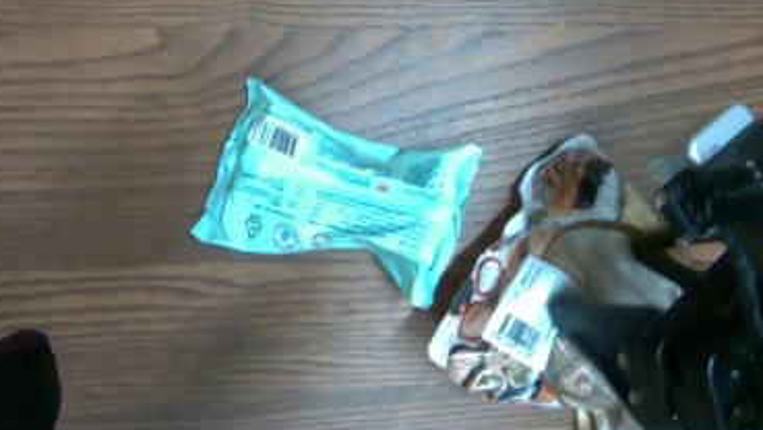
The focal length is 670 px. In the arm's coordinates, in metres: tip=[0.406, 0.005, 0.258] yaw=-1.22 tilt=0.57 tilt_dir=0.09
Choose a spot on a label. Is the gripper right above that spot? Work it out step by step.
Label: pixel (520, 333)
Spot straight below the gripper: (321, 247)
Error right in the image ≈ 0.100 m
Error up in the image ≈ -0.043 m
Image right, in the arm's axes = (cos(yaw), sin(yaw)) = (cos(-1.22), sin(-1.22)) = (0.344, -0.939)
Image up, in the arm's axes = (-sin(yaw), cos(yaw)) = (0.939, 0.344)
Move = error right * image right + error up * image up = 0.100 * (0.344, -0.939) + (-0.043) * (0.939, 0.344) = (-0.006, -0.109) m
Target = tip + move = (0.406, 0.005) + (-0.006, -0.109) = (0.400, -0.104) m
Distance to move = sqrt((-0.006)^2 + (-0.109)^2) = 0.109 m
Lined up (within 0.02 m)? 0.109 >= 0.02, so no
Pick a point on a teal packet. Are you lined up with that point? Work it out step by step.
Teal packet: pixel (319, 191)
Spot straight below the gripper: (321, 247)
Error right in the image ≈ -0.002 m
Error up in the image ≈ 0.027 m
Image right, in the arm's axes = (cos(yaw), sin(yaw)) = (cos(-1.22), sin(-1.22)) = (0.344, -0.939)
Image up, in the arm's axes = (-sin(yaw), cos(yaw)) = (0.939, 0.344)
Move = error right * image right + error up * image up = -0.002 * (0.344, -0.939) + 0.027 * (0.939, 0.344) = (0.025, 0.011) m
Target = tip + move = (0.406, 0.005) + (0.025, 0.011) = (0.431, 0.016) m
Distance to move = sqrt(0.025^2 + 0.011^2) = 0.027 m
Lined up (within 0.02 m)? 0.027 >= 0.02, so no
